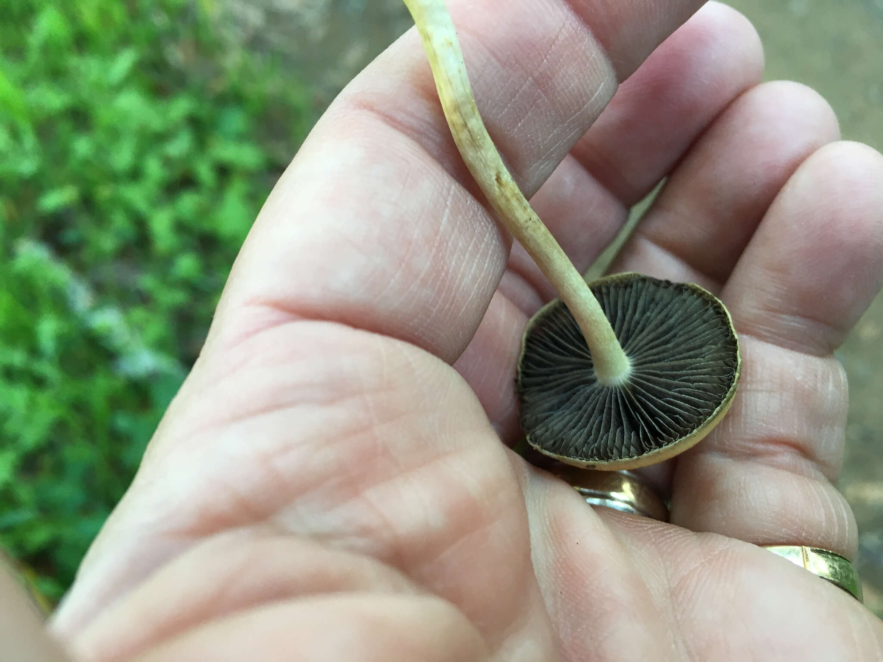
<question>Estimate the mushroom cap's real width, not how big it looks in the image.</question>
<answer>About 2.7cm across.</answer>
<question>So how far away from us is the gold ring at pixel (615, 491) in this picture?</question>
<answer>Around 10.4cm.</answer>
